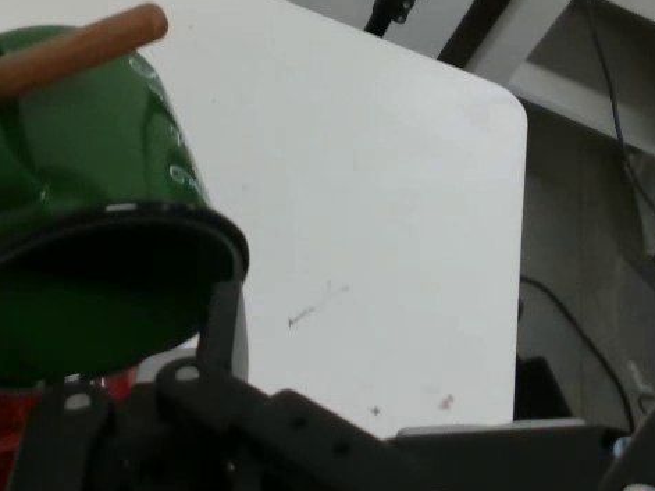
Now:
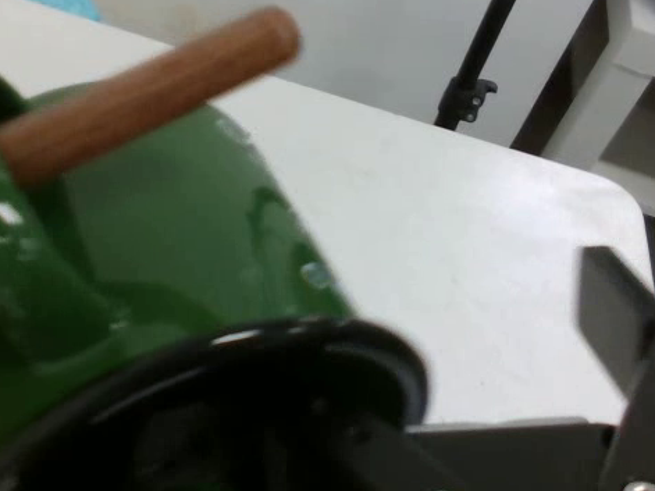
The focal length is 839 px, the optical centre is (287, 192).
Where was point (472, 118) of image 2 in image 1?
[401, 20]
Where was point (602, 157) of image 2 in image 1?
[529, 60]
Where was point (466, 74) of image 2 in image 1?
out of view
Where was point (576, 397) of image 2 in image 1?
[442, 268]
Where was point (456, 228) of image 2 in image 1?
[364, 123]
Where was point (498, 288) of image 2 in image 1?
[392, 177]
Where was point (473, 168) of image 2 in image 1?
[387, 71]
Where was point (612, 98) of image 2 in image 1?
[541, 5]
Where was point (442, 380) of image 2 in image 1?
[334, 249]
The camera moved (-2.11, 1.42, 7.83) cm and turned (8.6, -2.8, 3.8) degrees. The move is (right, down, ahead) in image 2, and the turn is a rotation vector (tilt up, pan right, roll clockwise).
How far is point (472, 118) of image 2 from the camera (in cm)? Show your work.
Match in image 1: (401, 20)
Lens distortion: small
Without the rotation = (401, 20) rotated by (-8.6, 2.8, -3.8) degrees = (433, 139)
Parallax in x = 433 - 472 = -39 px
Pixels from centre = 433 - 287 = 146 px
Depth = (focal length * move right - pixels from centre * move ahead) / parallax = (839 * (-2.11) - 146 * 7.83) / (-39) = (-1770.29 - 1143.18) / (-39) = -2913.47 / (-39) = 74.7 cm
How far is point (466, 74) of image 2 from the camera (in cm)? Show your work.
Match in image 1: out of view, so can't triangulate
Depth by eye ~ 73.3 cm
